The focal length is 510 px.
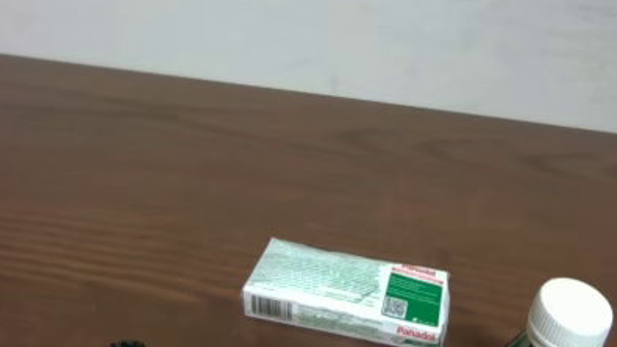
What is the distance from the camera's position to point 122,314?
0.324 meters

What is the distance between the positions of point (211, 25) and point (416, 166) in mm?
298

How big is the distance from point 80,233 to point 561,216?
391 mm

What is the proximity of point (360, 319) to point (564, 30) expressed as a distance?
16.80 inches

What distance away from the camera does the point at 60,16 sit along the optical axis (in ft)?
2.120

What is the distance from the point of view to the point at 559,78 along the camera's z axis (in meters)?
0.562

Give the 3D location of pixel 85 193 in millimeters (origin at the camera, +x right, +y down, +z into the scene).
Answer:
(-177, 16, 437)

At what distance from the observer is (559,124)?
590mm

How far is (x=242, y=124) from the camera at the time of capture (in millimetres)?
553

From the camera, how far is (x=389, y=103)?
62.1cm

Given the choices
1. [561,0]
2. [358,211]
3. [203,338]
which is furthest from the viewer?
[561,0]

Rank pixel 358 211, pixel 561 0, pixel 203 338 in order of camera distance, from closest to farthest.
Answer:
pixel 203 338
pixel 358 211
pixel 561 0

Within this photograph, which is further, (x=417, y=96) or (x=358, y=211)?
(x=417, y=96)

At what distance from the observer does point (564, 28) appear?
1.750 feet

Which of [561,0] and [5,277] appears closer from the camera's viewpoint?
[5,277]

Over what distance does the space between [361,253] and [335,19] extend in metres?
0.310

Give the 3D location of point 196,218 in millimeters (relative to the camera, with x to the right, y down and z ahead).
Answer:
(-85, 35, 411)

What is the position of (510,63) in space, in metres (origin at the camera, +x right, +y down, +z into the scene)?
(0.234, -0.128, 0.565)

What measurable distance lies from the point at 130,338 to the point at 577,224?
35.9 cm

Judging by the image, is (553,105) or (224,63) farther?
(224,63)

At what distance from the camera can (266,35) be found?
23.89 inches

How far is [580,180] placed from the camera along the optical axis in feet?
1.580

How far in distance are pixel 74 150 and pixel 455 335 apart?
374mm
